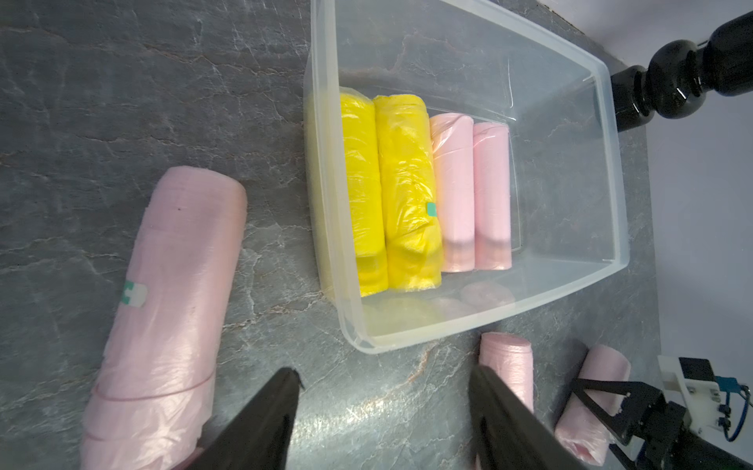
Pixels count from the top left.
Does the yellow roll near (409, 188) lie to the left of the gripper? Answer yes or no. Answer: No
in the photo, which way should the gripper shift sideways to get out of the way of the pink roll near (451, 124)? Answer: Left
With a forward move of 0.4 metres, do the fingertips end up short of where they'd be level with the pink roll near (451, 124)? Answer yes or no. Answer: No
